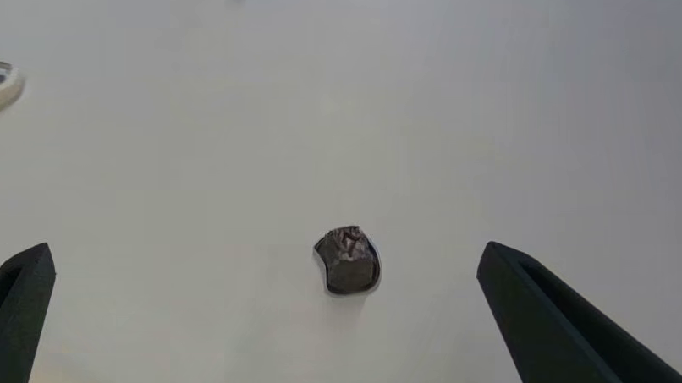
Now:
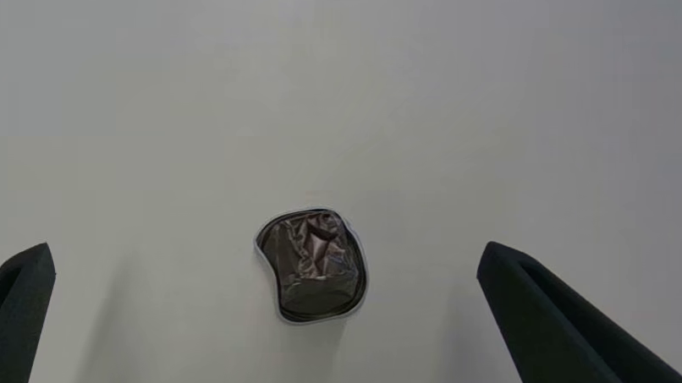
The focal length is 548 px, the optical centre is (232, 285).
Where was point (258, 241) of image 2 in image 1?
[315, 247]
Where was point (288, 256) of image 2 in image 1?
[332, 250]
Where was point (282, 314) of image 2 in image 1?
[328, 288]
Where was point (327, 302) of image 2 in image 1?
[356, 282]
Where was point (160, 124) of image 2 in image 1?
[259, 180]
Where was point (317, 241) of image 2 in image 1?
[349, 241]
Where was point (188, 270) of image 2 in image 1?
[272, 263]
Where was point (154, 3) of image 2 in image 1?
[258, 112]
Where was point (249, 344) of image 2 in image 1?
[307, 307]
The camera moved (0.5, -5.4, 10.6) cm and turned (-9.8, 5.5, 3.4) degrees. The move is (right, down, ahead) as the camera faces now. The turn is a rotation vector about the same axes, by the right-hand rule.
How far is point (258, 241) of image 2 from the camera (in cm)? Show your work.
Match in image 1: (315, 247)
Lens distortion: small
With the camera's turn undone = (315, 247) rotated by (9.8, -5.5, -3.4) degrees = (258, 148)
Disparity in y = 148 − 241 = -93 px
Pixels from centre = 148 − 285 = -137 px
Depth = (focal length × move down − pixels from centre × move ahead) / disparity = (548 × (-5.4) − (-137) × 10.6) / (-93) = (-2959.2 − (-1452.2)) / (-93) = -1507 / (-93) = 16.2 cm
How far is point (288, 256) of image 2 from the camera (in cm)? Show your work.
Match in image 1: (332, 250)
Lens distortion: small
With the camera's turn undone = (332, 250) rotated by (9.8, -5.5, -3.4) degrees = (275, 150)
Disparity in y = 150 − 256 = -106 px
Pixels from centre = 150 − 285 = -135 px
Depth = (focal length × move down − pixels from centre × move ahead) / disparity = (548 × (-5.4) − (-135) × 10.6) / (-106) = (-2959.2 − (-1431)) / (-106) = -1528.2 / (-106) = 14.4 cm
